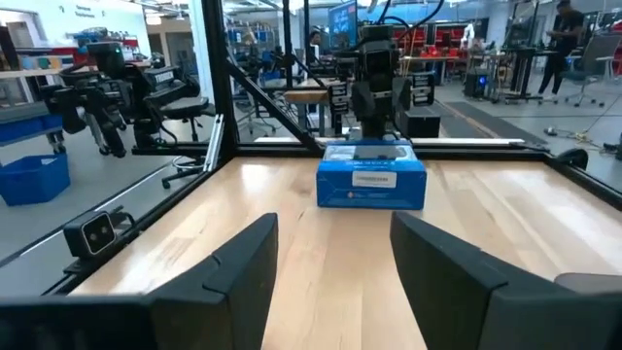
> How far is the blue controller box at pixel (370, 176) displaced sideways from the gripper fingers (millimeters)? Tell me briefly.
It's 83mm to the right.
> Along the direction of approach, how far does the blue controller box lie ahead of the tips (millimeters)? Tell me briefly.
369mm forward.
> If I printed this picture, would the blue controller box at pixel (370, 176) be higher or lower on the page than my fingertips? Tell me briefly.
In the picture, the blue controller box at pixel (370, 176) appears higher than the fingertips.
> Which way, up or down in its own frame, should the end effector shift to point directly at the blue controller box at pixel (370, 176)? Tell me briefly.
Move the gripper down.
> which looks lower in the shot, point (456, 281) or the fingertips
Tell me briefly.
Point (456, 281) is lower in the shot.
